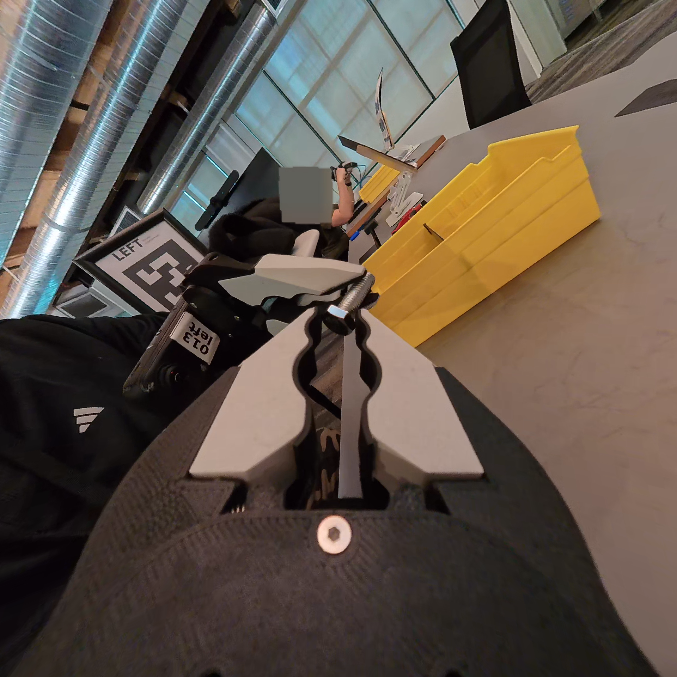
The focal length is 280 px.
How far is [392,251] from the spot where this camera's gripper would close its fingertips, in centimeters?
41.9

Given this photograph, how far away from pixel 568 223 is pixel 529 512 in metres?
0.376

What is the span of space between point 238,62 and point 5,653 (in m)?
4.949

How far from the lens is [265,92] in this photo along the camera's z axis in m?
4.178

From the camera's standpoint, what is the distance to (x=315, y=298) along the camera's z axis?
0.194 metres

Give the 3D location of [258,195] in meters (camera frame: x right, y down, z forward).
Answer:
(-0.995, -1.785, 3.538)

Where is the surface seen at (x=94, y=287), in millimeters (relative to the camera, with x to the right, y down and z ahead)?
(-4227, -882, 4917)

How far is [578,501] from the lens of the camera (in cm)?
17.3

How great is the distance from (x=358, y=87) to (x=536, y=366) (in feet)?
17.691

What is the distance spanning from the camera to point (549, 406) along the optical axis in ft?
0.727

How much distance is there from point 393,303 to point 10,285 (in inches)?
208.50

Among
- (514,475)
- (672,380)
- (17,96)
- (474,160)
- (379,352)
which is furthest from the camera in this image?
(17,96)

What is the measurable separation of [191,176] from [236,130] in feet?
3.327

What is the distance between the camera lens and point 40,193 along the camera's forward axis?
3.007 m

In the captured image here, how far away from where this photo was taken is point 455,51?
1376mm

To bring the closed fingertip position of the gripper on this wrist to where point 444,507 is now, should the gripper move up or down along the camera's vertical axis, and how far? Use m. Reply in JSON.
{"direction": "down", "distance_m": 0.050}

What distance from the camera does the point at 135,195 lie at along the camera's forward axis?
4.208 meters

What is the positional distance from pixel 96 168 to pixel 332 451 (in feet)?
12.688

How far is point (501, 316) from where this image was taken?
1.071 feet

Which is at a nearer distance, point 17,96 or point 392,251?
point 392,251

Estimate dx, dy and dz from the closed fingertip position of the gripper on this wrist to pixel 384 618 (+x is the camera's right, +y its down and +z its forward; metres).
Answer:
(0.006, 0.055, -0.112)

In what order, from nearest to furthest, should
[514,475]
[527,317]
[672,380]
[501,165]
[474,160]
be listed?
1. [514,475]
2. [672,380]
3. [527,317]
4. [501,165]
5. [474,160]

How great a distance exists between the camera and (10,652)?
17.7 centimetres

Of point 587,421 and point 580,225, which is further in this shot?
point 580,225

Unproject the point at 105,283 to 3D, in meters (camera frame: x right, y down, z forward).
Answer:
(-0.508, -0.120, 0.619)

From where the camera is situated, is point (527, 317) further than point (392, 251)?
No

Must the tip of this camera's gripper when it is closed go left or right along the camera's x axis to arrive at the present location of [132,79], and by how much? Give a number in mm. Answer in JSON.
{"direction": "left", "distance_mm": 1778}
